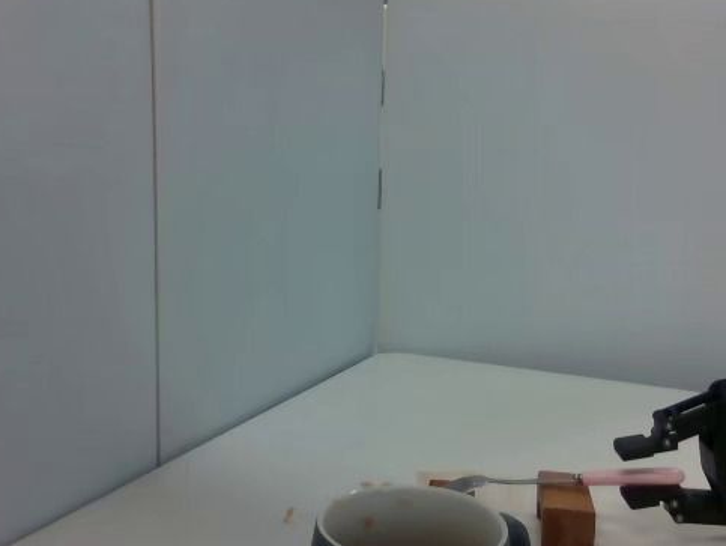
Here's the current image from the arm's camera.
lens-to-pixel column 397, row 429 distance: 771 mm
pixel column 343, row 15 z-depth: 911 mm
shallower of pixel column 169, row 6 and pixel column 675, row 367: Pixel column 169, row 6
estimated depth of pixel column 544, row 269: 980 mm
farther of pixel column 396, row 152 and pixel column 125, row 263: Pixel column 396, row 152
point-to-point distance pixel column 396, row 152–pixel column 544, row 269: 206 mm
